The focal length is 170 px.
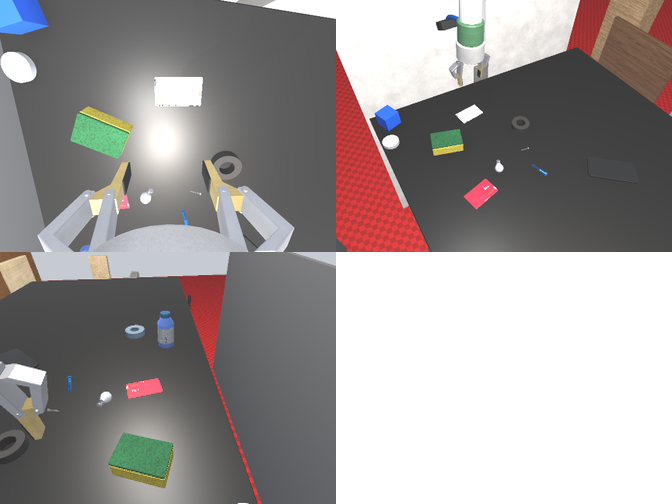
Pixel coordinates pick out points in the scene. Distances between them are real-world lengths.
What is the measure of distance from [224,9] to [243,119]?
0.19 m

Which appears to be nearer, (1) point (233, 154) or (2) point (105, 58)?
(2) point (105, 58)

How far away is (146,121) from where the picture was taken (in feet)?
1.08

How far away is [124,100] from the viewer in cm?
31.3

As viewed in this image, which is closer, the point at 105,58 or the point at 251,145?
the point at 105,58

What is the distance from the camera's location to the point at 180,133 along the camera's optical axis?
1.112 ft

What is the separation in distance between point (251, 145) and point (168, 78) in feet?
0.72

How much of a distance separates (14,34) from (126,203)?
40.4 cm

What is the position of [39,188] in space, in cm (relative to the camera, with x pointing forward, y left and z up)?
(40.9, 31.4, -15.1)

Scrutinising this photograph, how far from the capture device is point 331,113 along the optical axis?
31.5 cm

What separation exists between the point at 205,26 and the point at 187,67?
0.220 feet

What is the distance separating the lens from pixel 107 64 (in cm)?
28.8

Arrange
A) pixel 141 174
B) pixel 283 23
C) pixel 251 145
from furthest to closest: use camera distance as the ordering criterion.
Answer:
pixel 141 174, pixel 251 145, pixel 283 23

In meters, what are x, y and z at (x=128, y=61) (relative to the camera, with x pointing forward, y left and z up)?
(0.285, 0.068, 0.110)

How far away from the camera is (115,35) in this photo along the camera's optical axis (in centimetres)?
26.9

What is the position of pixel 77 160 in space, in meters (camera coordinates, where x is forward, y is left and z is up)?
(0.373, 0.202, -0.077)

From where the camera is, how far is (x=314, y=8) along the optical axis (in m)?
0.41

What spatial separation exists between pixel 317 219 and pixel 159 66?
548 millimetres

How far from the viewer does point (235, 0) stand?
1.455 ft

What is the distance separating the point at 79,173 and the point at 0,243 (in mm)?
714

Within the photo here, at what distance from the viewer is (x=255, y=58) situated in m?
0.28

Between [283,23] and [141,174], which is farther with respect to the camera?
[141,174]

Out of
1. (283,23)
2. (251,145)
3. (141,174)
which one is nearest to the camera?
(283,23)
